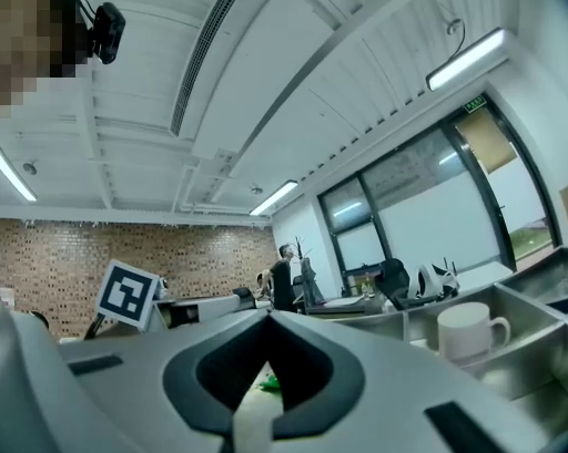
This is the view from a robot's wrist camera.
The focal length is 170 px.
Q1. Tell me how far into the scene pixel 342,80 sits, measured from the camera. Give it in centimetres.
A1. I'd say 150.9 centimetres.

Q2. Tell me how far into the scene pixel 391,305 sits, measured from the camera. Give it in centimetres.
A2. I'd say 178.7 centimetres.

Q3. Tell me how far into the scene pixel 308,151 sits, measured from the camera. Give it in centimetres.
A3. I'd say 263.5 centimetres.

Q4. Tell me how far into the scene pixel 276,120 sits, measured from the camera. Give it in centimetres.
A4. I'd say 160.3 centimetres.

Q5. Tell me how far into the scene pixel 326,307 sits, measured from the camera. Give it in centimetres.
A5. I'd say 188.0 centimetres.

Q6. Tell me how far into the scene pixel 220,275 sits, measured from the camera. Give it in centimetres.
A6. I'd say 324.3 centimetres.

